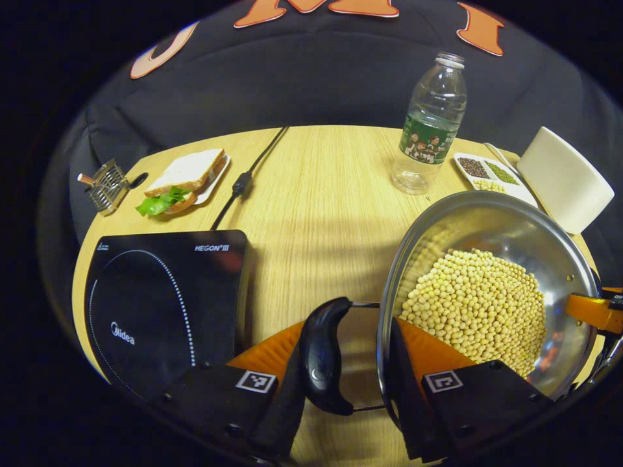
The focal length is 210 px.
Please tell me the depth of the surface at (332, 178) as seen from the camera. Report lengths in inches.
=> 11.1 in
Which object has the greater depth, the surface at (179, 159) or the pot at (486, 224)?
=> The surface at (179, 159)
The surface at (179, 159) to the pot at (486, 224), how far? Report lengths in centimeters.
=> 46.3 cm
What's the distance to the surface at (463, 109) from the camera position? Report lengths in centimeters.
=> 13.8 cm
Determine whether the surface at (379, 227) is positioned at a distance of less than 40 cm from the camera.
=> Yes
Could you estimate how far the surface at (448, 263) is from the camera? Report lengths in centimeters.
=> 16.5 cm
